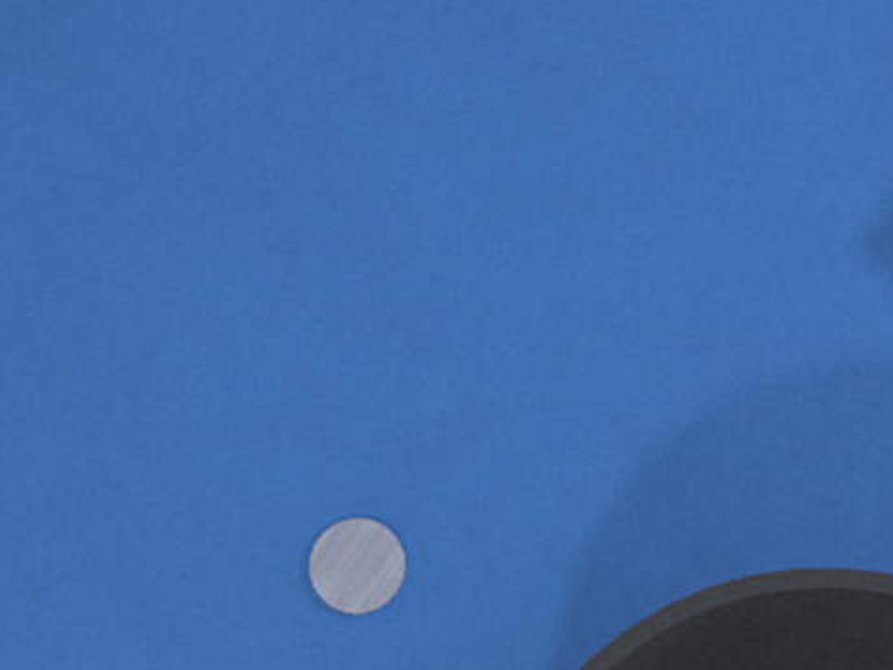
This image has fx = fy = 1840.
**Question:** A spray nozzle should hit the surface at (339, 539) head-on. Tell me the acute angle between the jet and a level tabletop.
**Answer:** 90 deg.

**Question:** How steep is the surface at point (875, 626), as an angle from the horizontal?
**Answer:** 77 deg.

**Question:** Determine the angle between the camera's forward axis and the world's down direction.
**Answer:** 15 deg.

